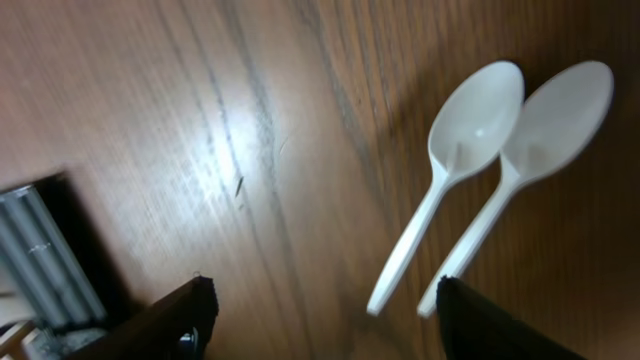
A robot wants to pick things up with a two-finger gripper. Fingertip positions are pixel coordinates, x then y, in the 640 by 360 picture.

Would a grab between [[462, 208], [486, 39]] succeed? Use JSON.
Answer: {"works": true}

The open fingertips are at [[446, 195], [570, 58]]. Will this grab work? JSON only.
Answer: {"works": false, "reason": "slips"}

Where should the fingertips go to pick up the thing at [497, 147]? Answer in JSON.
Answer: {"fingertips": [[417, 125], [592, 139]]}

